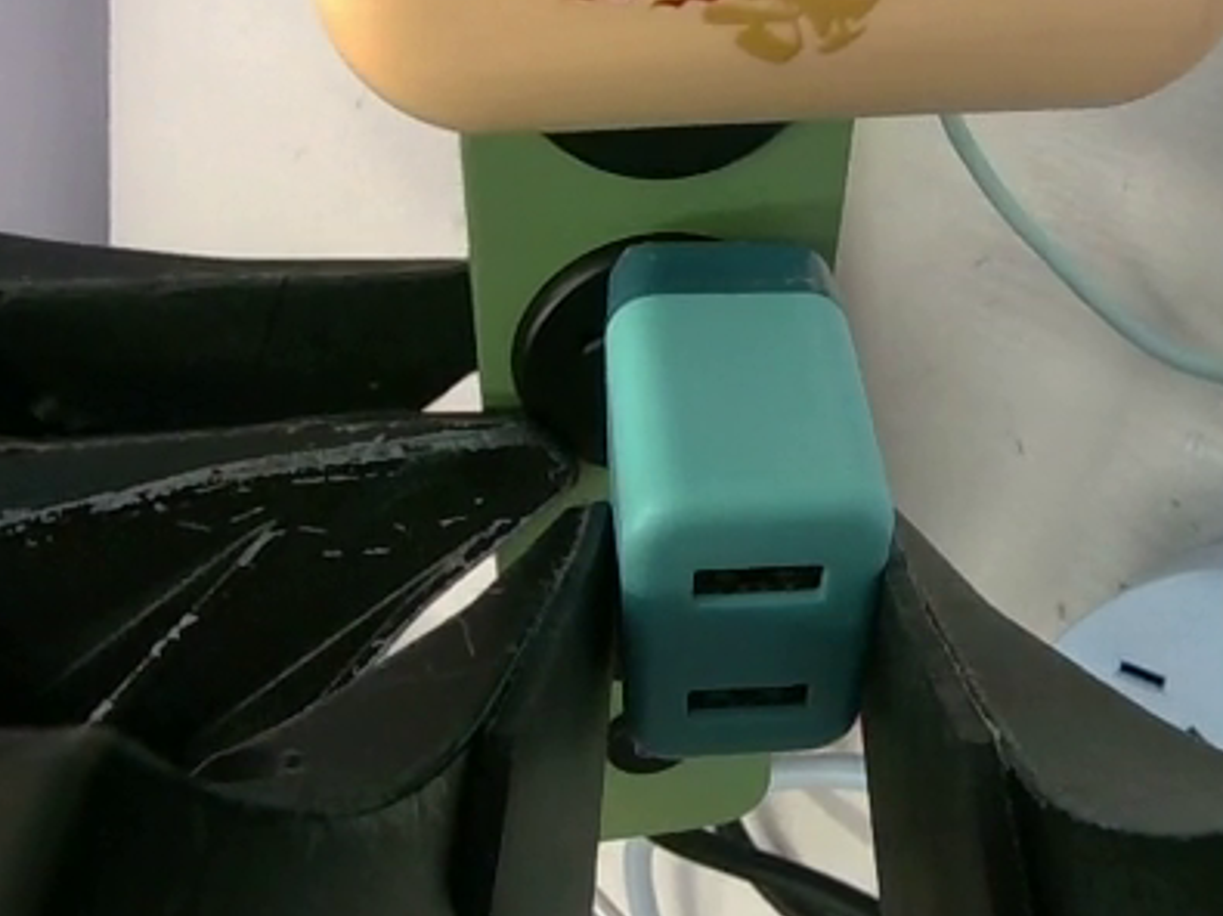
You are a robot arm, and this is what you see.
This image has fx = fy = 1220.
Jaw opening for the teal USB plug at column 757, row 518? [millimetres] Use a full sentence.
Side to side, the width of the teal USB plug at column 757, row 518 is about 26 millimetres.

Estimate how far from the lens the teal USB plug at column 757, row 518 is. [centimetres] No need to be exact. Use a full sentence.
The depth of the teal USB plug at column 757, row 518 is 11 centimetres.

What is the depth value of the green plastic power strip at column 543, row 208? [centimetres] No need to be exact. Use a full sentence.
Relative to the camera, the green plastic power strip at column 543, row 208 sits at a depth of 14 centimetres.

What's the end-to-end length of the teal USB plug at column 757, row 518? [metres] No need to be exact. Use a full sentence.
Physically, the teal USB plug at column 757, row 518 is about 0.06 metres in length.

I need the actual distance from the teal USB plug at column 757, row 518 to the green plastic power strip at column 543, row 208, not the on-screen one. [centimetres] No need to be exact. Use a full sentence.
The segment joining the teal USB plug at column 757, row 518 and the green plastic power strip at column 543, row 208 has a length of 5 centimetres.

